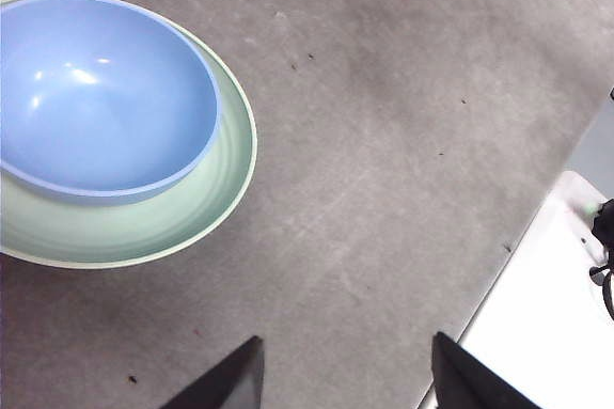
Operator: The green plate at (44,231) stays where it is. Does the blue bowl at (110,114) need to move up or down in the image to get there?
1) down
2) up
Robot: 1) down
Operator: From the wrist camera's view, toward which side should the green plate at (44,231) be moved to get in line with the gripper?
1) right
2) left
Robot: 1) right
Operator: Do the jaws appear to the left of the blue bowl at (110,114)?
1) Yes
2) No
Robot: 2) No
